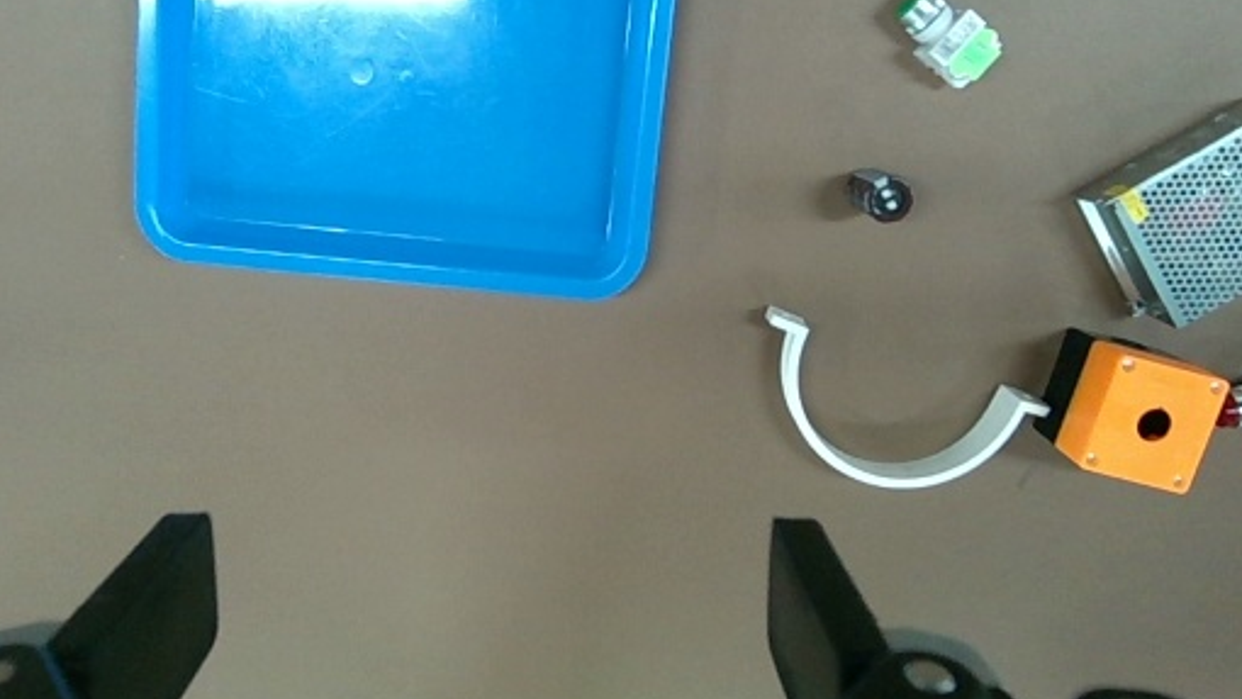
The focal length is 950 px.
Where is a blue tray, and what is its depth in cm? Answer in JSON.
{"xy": [410, 71], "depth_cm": 61.8}
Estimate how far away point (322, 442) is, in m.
0.661
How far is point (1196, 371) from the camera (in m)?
0.587
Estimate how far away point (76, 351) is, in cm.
65.3
